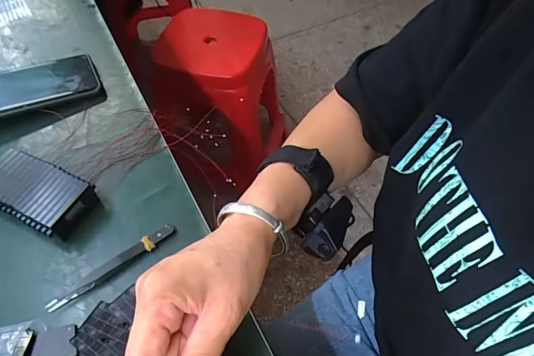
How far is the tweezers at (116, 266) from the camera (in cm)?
32.7
